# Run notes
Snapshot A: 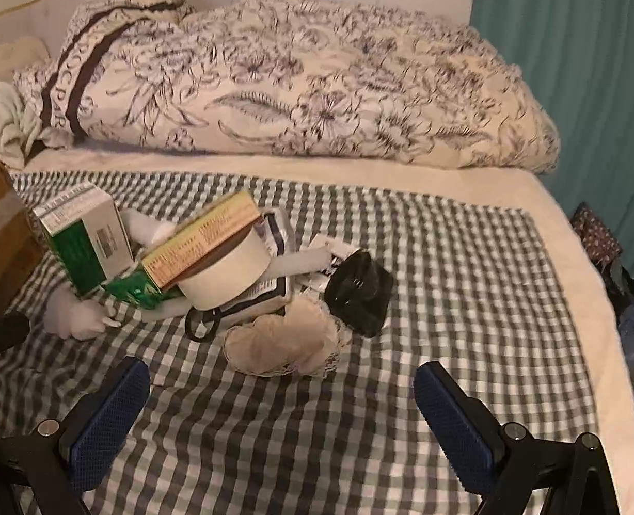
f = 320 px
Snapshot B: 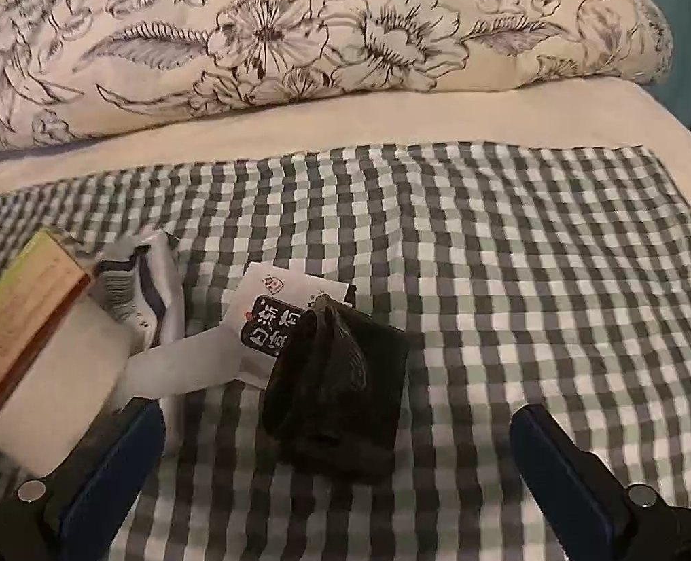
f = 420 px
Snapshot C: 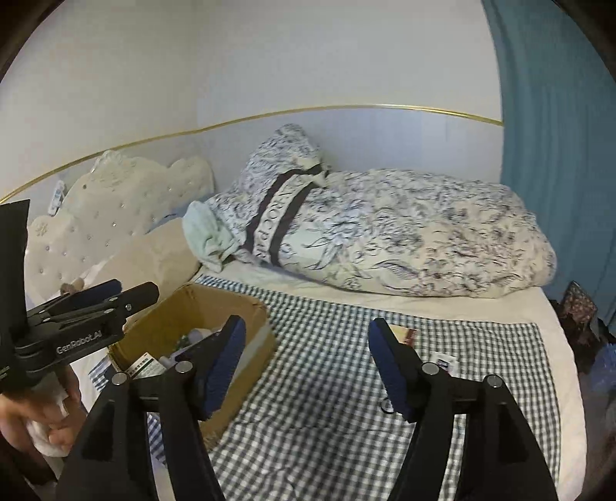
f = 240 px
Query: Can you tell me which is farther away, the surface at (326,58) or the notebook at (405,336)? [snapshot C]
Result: From the camera's viewpoint, the farther of the surface at (326,58) and the notebook at (405,336) is the surface at (326,58).
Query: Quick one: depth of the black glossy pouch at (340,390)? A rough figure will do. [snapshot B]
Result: Measured from the camera, the black glossy pouch at (340,390) is 6 inches away.
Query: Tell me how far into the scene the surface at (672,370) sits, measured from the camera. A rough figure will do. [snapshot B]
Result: The depth of the surface at (672,370) is 7 inches.
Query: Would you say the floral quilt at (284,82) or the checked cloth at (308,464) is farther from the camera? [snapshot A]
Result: Of the floral quilt at (284,82) and the checked cloth at (308,464), the more distant from the viewpoint is the floral quilt.
